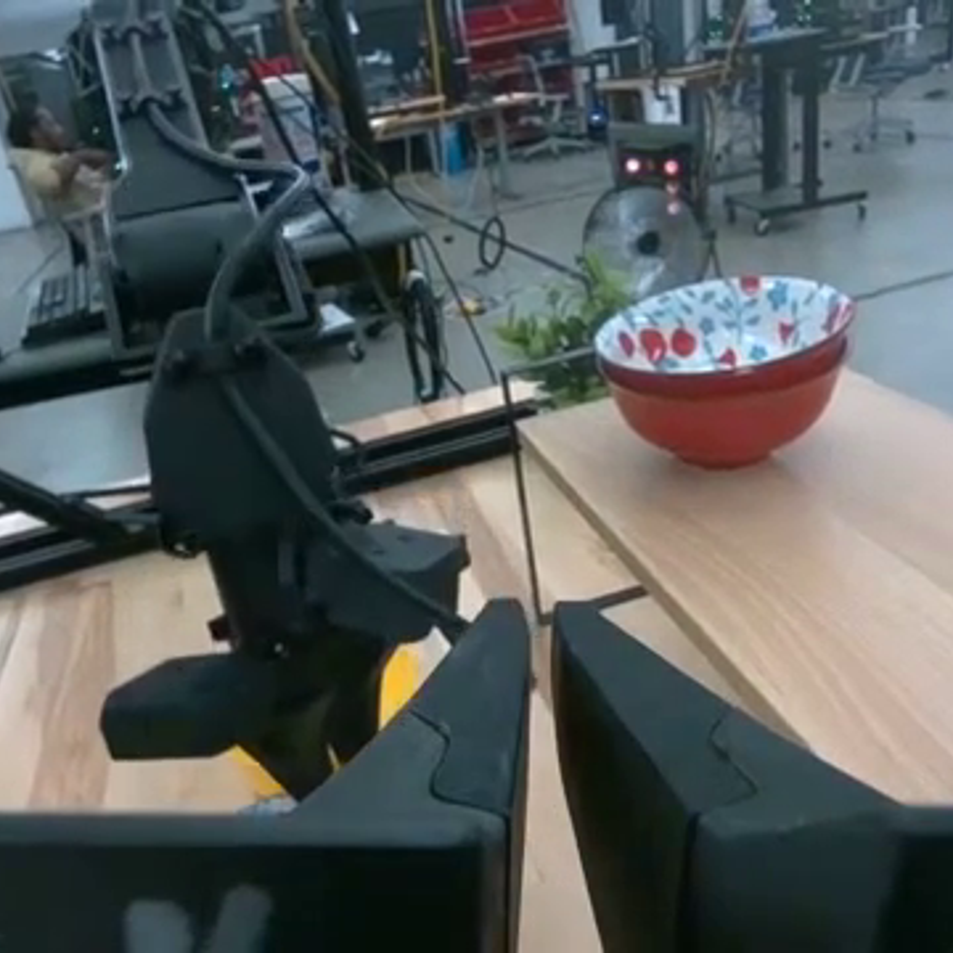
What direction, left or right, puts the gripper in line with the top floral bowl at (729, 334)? Right.
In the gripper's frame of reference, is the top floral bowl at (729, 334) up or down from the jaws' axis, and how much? Down: 32 millimetres.
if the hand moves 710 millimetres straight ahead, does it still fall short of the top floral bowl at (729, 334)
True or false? False.
